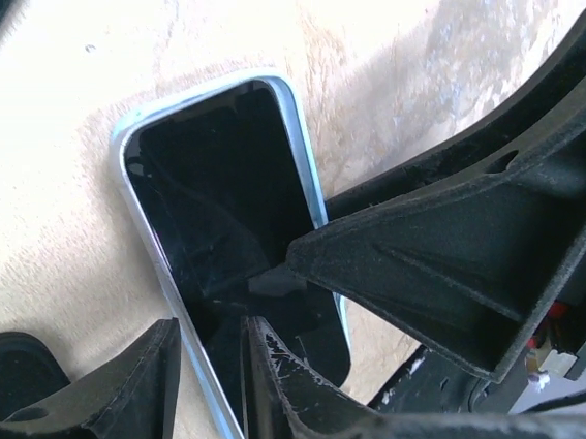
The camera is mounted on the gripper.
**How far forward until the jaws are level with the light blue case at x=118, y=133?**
~4.2cm

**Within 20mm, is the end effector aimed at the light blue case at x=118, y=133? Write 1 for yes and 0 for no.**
0

